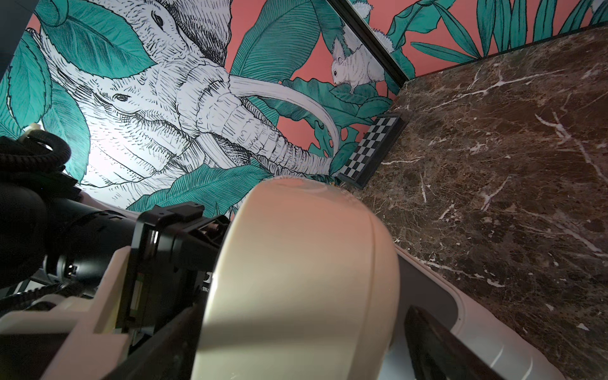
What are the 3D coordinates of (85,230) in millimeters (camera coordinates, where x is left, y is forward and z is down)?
(155, 153, 23)

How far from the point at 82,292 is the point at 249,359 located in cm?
12.8

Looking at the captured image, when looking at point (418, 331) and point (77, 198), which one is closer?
point (418, 331)

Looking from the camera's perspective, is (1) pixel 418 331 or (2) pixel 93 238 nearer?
(1) pixel 418 331

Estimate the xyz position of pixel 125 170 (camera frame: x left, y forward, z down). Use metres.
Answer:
(0.540, 0.655, -0.073)

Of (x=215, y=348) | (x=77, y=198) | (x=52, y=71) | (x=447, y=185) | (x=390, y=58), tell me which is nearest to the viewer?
(x=215, y=348)

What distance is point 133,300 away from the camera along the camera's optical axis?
0.415 ft

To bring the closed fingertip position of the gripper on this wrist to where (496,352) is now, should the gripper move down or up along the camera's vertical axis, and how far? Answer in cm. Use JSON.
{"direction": "down", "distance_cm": 5.8}

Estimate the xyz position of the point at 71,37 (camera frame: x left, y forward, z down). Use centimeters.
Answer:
(58.9, 54.5, -37.8)

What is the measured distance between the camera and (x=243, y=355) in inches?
2.82

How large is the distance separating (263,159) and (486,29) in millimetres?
683

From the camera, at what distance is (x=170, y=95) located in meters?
0.637

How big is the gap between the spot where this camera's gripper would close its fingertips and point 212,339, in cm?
3.9

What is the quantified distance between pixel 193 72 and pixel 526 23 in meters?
0.825

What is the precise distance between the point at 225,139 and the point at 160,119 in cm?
19.2

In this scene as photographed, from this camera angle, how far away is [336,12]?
71.5 cm

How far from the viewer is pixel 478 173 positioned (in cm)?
41.7

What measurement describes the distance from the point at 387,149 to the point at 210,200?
618 mm

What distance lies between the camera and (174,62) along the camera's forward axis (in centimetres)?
61.9

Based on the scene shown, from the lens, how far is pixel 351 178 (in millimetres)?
705

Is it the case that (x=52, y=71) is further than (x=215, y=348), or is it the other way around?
(x=52, y=71)

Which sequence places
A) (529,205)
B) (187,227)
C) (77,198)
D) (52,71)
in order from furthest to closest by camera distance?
(52,71) > (529,205) > (77,198) > (187,227)

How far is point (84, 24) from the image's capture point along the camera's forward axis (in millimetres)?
546

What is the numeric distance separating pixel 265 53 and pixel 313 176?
1.376 feet

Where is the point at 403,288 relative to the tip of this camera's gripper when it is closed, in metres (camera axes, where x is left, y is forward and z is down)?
(-0.085, 0.083, 0.022)

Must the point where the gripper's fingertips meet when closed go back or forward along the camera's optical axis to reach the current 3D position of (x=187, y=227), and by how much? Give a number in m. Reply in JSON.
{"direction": "forward", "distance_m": 0.046}

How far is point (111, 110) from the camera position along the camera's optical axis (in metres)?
0.606
